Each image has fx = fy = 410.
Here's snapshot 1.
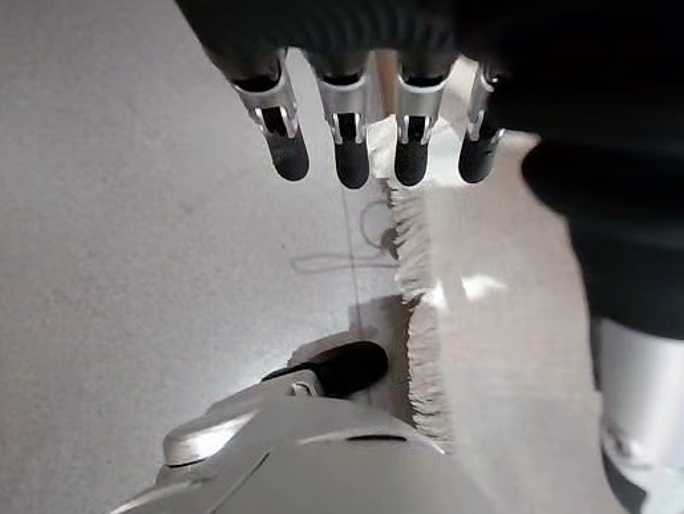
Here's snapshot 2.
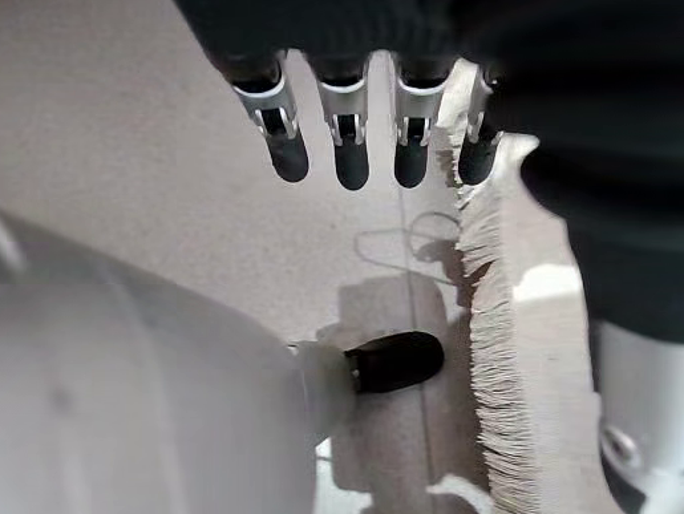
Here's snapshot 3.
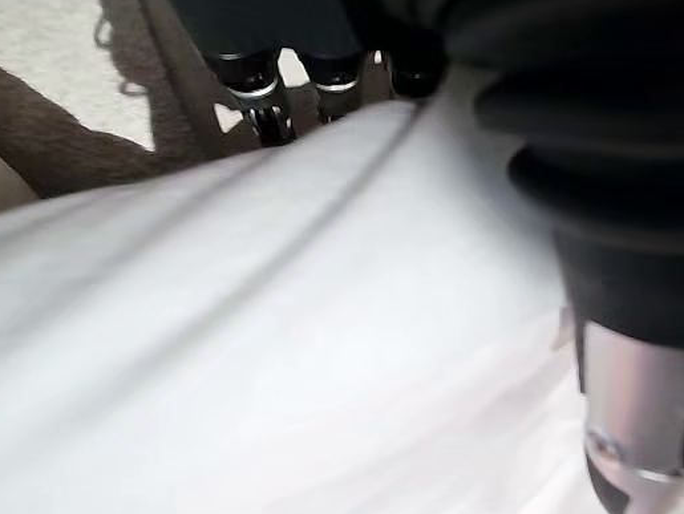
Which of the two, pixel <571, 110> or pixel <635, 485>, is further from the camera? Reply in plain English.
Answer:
As for pixel <571, 110> and pixel <635, 485>, the farther away is pixel <635, 485>.
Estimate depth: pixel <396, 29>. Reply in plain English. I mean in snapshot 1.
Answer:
The camera's distance to pixel <396, 29> comes out to 0.071 meters.
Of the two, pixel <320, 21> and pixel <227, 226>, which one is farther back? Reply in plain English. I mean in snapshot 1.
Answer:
Comparing how far pixel <320, 21> and pixel <227, 226> are from the camera, the farther is pixel <227, 226>.
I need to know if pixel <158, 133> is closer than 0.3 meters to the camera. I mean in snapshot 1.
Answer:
no
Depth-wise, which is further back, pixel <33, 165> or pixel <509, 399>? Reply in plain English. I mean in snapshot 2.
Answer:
Of the two, pixel <33, 165> and pixel <509, 399>, the farther is pixel <33, 165>.
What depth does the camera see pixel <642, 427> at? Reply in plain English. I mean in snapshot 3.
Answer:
From the lens, pixel <642, 427> is about 0.091 meters away.
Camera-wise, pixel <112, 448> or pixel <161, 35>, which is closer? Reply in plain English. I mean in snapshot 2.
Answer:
Measured from the camera, the closer of pixel <112, 448> and pixel <161, 35> is pixel <112, 448>.
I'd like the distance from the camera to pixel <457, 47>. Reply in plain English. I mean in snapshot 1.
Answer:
Along the camera's viewing axis, pixel <457, 47> is 0.068 meters out.
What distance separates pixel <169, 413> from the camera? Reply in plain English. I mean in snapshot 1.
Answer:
The image puts pixel <169, 413> at a depth of 0.588 meters.
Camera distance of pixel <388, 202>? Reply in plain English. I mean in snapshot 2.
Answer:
Seen from the camera, pixel <388, 202> lies at a depth of 0.594 meters.
